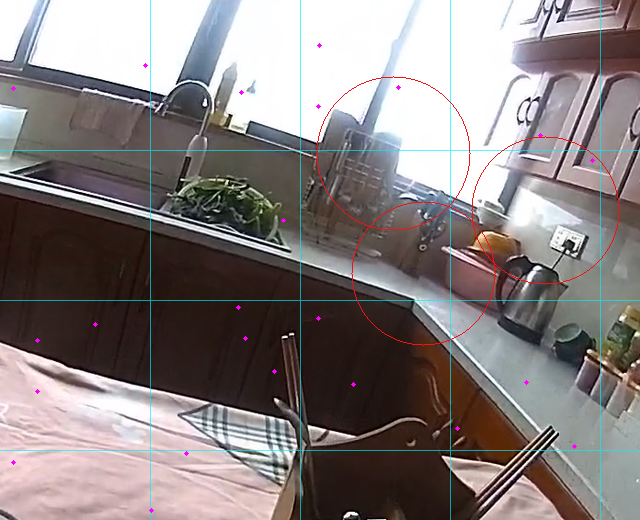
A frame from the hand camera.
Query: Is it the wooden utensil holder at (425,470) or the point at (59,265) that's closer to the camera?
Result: The wooden utensil holder at (425,470).
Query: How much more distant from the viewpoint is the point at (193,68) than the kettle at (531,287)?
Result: 0.38 meters.
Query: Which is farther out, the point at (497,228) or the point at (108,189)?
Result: The point at (497,228).
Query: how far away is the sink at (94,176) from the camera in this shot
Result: 1.73 meters.
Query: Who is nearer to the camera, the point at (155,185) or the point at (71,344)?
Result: The point at (71,344).
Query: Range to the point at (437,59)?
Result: 2.15 meters.
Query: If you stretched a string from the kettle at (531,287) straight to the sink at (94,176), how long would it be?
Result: 1.39 meters.
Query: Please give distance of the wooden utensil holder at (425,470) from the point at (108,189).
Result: 1.53 meters.
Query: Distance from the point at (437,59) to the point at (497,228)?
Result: 0.74 meters.
